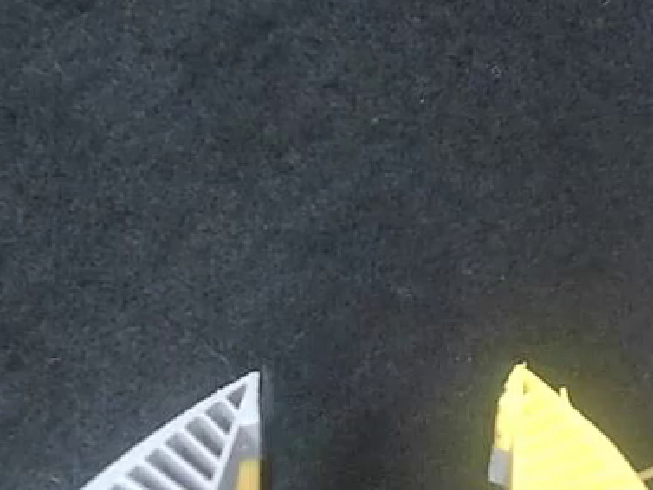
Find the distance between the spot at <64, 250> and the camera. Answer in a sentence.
The depth of the spot at <64, 250> is 170mm.
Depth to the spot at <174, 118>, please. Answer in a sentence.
The spot at <174, 118> sits 183mm from the camera.
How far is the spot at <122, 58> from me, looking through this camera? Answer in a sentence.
Along the camera's viewing axis, the spot at <122, 58> is 185mm out.
